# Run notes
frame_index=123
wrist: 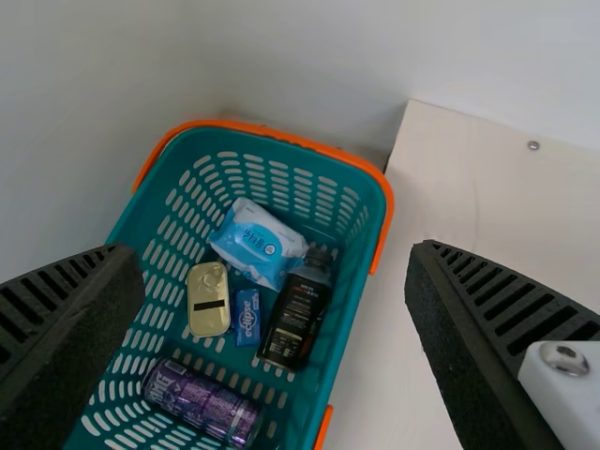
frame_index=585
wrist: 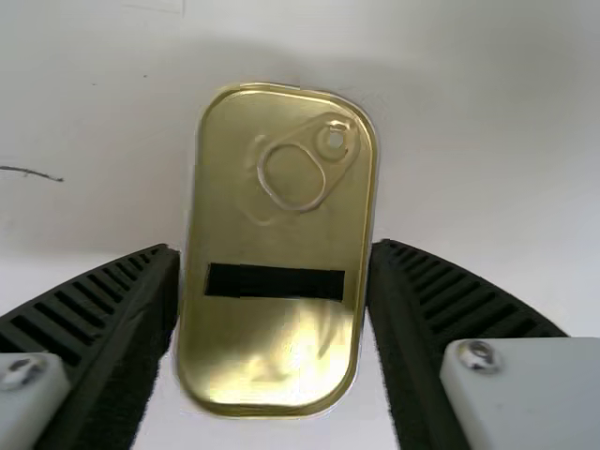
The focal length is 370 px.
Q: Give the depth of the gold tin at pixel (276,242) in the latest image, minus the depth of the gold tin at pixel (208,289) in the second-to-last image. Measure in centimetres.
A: -39.4 centimeters
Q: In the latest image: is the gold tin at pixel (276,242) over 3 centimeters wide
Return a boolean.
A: True
